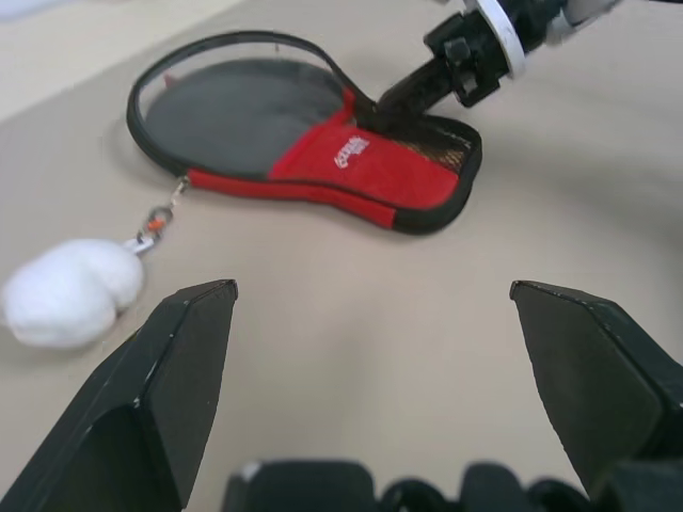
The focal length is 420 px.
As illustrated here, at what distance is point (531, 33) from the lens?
0.889 feet

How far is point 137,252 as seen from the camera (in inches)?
10.13

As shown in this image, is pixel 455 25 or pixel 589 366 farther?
pixel 455 25

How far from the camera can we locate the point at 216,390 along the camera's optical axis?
3.40 inches

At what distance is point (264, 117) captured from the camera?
1.100 ft

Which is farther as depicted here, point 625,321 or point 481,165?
point 481,165

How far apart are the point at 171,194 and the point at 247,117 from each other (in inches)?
3.40

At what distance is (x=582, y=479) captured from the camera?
2.91 inches

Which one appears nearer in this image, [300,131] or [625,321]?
[625,321]

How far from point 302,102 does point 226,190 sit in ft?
0.36

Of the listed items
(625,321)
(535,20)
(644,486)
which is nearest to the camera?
(644,486)

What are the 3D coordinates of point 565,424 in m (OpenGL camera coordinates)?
(0.043, -0.033, -0.079)

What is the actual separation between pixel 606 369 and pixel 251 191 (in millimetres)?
249

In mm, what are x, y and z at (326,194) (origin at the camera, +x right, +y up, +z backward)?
(-9, 39, -281)

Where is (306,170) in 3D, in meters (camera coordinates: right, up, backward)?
(-0.022, 0.057, -0.290)

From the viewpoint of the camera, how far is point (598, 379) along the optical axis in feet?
0.23

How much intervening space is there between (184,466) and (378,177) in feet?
0.78

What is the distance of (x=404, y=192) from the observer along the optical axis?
272mm

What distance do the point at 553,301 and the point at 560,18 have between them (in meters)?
0.26

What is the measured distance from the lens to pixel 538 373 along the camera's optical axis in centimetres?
9.2

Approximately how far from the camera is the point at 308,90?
0.36 metres

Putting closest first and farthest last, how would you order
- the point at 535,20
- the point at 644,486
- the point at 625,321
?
the point at 644,486, the point at 625,321, the point at 535,20

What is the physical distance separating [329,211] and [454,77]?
4.92 inches
